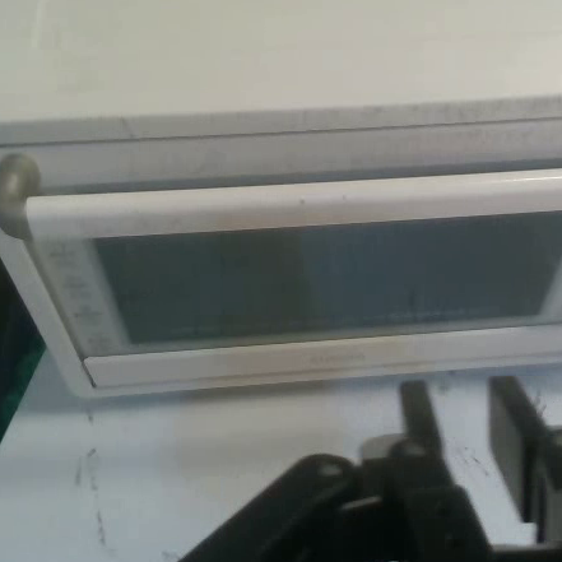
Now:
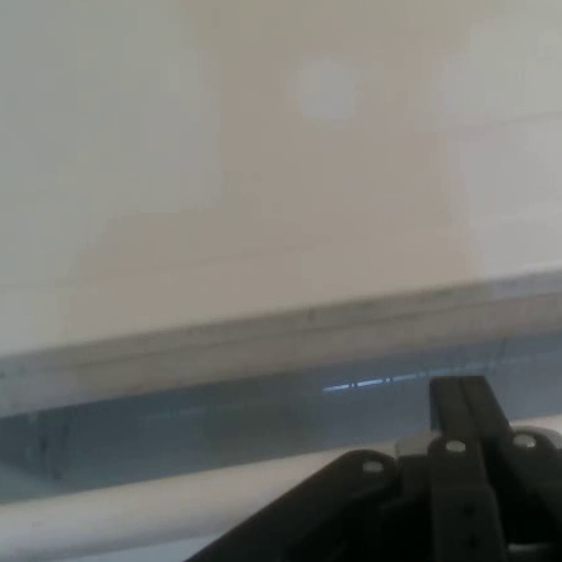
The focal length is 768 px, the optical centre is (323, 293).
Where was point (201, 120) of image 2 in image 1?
[251, 31]
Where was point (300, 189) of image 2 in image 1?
[303, 63]
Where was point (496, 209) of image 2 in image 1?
[410, 78]
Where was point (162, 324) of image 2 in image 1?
[222, 113]
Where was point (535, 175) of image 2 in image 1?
[433, 65]
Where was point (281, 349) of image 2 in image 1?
[285, 149]
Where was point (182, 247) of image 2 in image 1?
[236, 83]
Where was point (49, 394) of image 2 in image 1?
[150, 163]
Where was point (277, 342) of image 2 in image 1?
[283, 140]
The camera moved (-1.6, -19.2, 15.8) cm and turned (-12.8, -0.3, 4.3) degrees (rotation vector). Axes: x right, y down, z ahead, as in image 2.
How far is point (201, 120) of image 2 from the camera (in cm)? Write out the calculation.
In image 1: (251, 31)
Lens distortion: small
Corrected for the turn = (251, 31) rotated by (12.8, 0.3, -4.3) degrees = (219, -173)
Disparity in y = -173 - 120 = -293 px
Pixels from centre = -173 - 293 = -466 px
Depth = (focal length * move down - pixels from centre * move ahead) / disparity = (768 * (-19.2) - (-466) * 15.8) / (-293) = (-14745.6 - (-7362.8)) / (-293) = -7382.8 / (-293) = 25.2 cm
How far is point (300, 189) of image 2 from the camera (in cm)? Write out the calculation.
In image 1: (303, 63)
Lens distortion: small
Corrected for the turn = (303, 63) rotated by (12.8, 0.3, -4.3) degrees = (279, -138)
Disparity in y = -138 - 189 = -327 px
Pixels from centre = -138 - 293 = -431 px
Depth = (focal length * move down - pixels from centre * move ahead) / disparity = (768 * (-19.2) - (-431) * 15.8) / (-327) = (-14745.6 - (-6809.8)) / (-327) = -7935.8 / (-327) = 24.3 cm
